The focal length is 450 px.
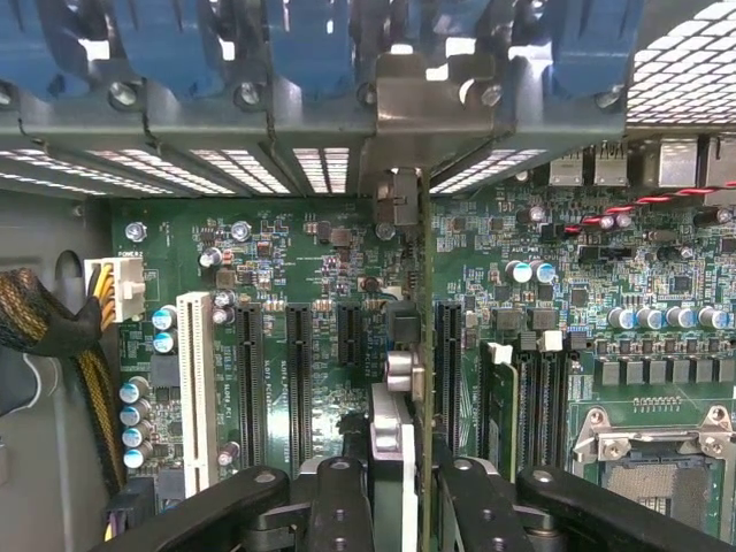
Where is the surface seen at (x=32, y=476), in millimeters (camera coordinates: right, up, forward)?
(-108, -63, 145)

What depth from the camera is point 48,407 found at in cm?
15.3

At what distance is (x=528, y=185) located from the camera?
0.187m

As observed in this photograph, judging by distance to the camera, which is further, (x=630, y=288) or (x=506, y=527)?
(x=630, y=288)

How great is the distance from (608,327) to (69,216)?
22.0cm

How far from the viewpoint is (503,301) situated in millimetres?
191

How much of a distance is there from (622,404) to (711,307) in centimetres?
5.7

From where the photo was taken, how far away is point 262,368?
186 mm

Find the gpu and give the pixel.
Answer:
[404, 384]

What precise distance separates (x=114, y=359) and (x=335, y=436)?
0.095 m

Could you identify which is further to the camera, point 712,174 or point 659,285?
point 659,285

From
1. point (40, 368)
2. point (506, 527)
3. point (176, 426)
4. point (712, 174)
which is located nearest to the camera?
point (506, 527)

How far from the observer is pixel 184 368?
0.565 ft

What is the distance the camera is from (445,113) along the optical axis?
0.077 metres

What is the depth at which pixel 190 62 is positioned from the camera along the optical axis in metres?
0.064

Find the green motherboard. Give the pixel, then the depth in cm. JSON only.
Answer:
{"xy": [323, 263], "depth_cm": 18.6}

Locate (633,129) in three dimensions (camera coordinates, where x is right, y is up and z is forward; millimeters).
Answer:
(91, 52, 154)

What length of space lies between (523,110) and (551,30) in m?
0.013

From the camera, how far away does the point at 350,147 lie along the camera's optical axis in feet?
0.293

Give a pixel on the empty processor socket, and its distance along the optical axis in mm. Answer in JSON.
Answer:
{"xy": [656, 461], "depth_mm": 199}
